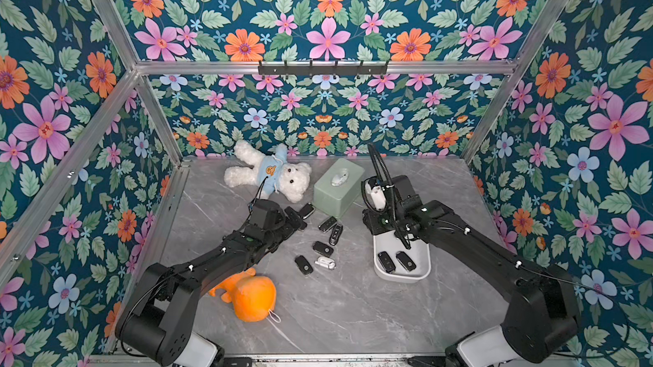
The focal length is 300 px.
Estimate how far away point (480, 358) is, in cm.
59.7
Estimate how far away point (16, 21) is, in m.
0.591
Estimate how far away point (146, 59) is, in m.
0.939
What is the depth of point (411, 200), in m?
0.666
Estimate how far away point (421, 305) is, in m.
0.862
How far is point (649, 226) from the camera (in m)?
0.606
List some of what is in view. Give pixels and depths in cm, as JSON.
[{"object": "black key", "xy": [404, 259], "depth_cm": 93.7}, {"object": "black key near box", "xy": [388, 264], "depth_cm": 92.1}, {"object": "black VW key front", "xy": [305, 268], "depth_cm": 91.9}, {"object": "black slim Porsche key", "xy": [336, 230], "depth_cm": 99.6}, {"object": "black hook rail", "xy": [337, 70], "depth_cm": 93.3}, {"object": "green tissue box", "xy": [341, 183], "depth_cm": 104.8}]
